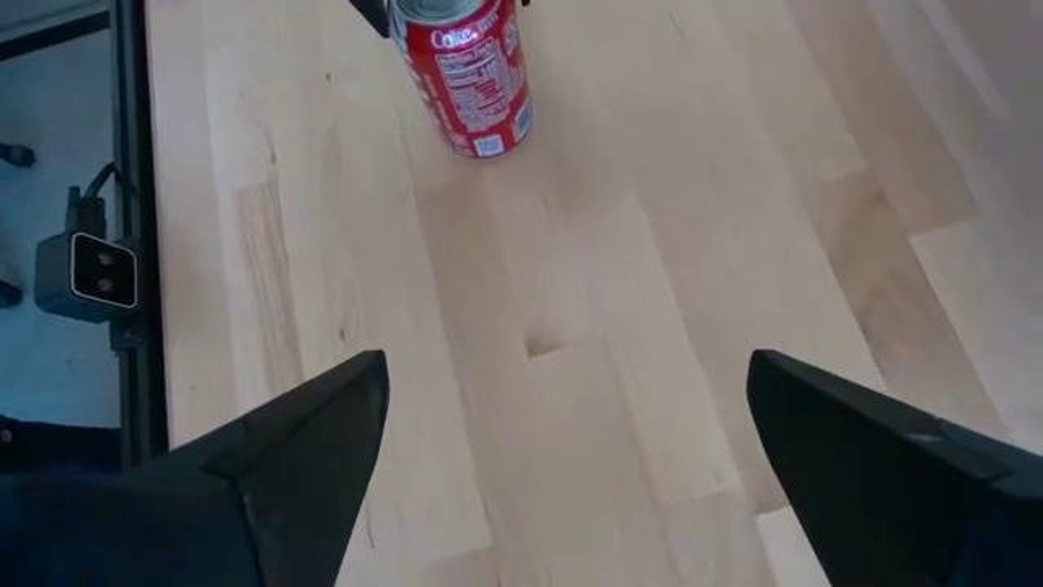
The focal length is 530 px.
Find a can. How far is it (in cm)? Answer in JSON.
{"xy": [453, 35], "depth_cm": 25.5}
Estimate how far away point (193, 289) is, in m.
0.36
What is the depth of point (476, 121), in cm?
31.4
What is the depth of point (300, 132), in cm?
38.5
